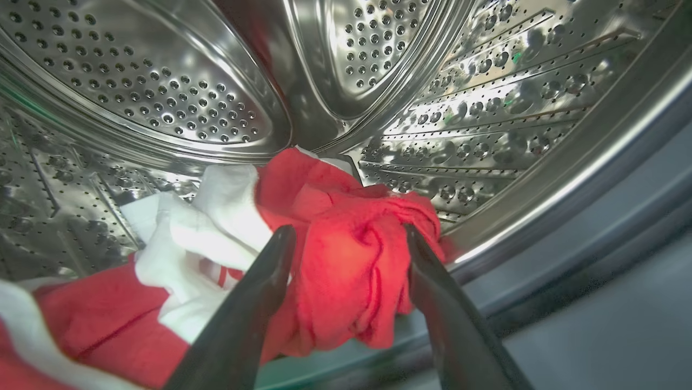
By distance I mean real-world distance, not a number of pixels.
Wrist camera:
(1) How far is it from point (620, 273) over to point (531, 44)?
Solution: 0.215 m
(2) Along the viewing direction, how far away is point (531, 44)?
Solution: 0.211 m
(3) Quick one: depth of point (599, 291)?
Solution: 0.080 m
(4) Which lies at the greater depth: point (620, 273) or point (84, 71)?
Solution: Point (84, 71)
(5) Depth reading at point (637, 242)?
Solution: 0.077 m
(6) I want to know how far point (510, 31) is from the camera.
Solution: 0.230 m
